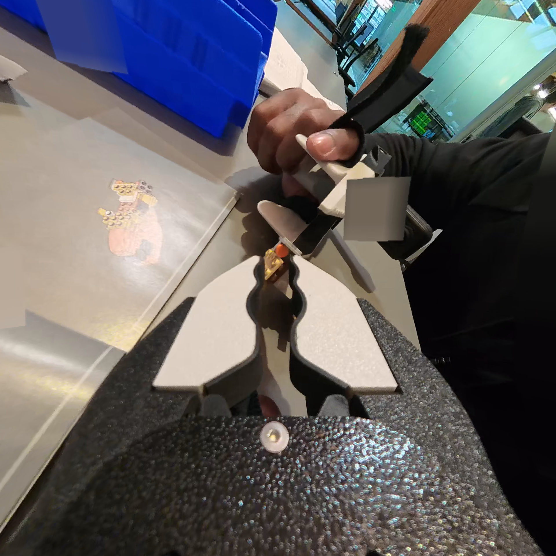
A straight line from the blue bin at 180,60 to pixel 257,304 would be 10 inches long.
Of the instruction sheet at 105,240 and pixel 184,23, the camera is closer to the instruction sheet at 105,240.
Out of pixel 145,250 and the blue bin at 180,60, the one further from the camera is the blue bin at 180,60.
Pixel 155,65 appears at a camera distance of 9 inches.
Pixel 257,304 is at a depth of 4 inches.
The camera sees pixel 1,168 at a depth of 5 inches.
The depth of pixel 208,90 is 9 inches.
